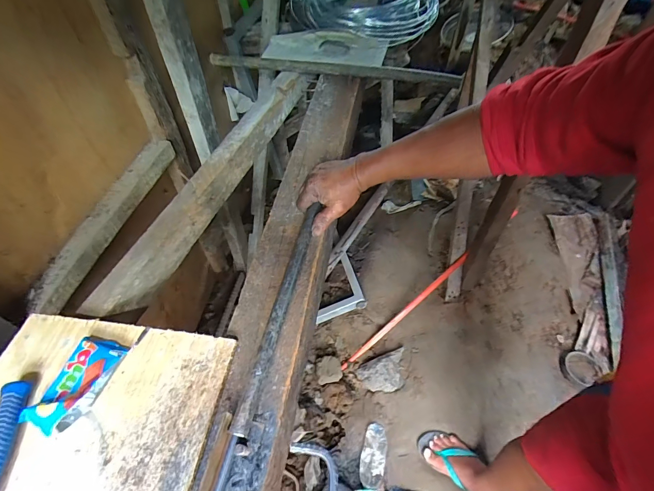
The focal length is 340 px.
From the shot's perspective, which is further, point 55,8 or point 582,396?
point 55,8

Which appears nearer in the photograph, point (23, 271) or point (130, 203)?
point (23, 271)

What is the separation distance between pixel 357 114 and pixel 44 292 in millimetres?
755

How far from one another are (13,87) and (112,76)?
10.05 inches

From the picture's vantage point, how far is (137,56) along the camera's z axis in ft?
2.803

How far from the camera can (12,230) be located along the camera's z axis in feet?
2.055

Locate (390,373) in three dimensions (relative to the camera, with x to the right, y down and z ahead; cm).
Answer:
(21.7, 43.9, 117.7)

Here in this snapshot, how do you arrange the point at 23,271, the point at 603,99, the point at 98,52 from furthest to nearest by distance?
the point at 98,52, the point at 23,271, the point at 603,99

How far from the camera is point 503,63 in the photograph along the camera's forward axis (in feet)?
4.354

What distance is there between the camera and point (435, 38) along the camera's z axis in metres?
2.194

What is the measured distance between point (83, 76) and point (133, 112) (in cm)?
16.7

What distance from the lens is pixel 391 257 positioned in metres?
1.517

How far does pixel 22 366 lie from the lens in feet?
1.470

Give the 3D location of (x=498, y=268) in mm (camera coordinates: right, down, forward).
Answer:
(692, 95, 1382)

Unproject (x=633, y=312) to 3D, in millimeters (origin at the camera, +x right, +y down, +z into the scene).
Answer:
(231, 51, 259)

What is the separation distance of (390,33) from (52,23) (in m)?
0.837

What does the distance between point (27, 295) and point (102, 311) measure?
292 millimetres

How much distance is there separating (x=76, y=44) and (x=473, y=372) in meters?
1.428

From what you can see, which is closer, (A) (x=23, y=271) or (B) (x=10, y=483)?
(B) (x=10, y=483)

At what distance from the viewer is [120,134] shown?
0.881m

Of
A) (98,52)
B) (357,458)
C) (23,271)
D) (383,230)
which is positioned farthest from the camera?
(383,230)

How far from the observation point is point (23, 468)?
1.241 feet

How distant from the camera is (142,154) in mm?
944
